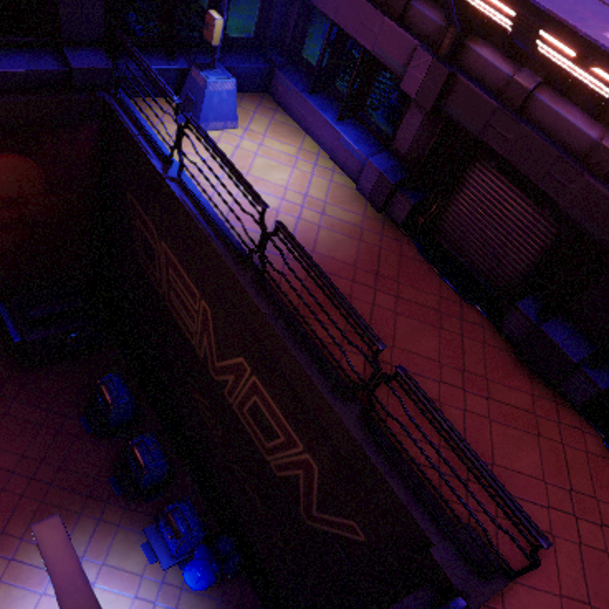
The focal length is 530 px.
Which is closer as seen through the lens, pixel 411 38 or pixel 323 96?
pixel 411 38

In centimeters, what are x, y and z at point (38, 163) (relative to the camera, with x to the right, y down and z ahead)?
(-584, -302, 1170)

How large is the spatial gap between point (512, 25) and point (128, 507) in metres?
11.4

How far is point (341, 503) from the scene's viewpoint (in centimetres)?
802

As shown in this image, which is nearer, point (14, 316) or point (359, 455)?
point (359, 455)

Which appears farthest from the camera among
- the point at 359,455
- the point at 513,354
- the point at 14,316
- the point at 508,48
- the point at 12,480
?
the point at 14,316

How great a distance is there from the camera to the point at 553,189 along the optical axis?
9201mm

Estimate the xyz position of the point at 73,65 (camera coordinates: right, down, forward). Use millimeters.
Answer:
(-4634, -4663, 10980)

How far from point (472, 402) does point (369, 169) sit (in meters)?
5.61

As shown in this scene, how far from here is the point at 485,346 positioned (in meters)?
10.1

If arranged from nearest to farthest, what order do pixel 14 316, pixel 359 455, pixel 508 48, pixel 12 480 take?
pixel 359 455 < pixel 508 48 < pixel 12 480 < pixel 14 316

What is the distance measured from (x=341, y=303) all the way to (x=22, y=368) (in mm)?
9732

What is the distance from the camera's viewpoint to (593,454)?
29.5ft

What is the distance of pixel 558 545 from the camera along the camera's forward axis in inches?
295

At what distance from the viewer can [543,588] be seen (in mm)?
6927

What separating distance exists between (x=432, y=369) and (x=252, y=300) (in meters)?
3.32

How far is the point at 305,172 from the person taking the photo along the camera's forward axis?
1237 cm

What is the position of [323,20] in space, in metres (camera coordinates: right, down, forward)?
(0.36, -6.41, 13.35)

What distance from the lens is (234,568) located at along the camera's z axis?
34.9ft

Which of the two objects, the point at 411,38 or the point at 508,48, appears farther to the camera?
the point at 411,38

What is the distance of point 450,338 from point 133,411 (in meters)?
7.55

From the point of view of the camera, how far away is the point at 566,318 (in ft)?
32.2

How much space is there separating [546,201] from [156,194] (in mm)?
7123
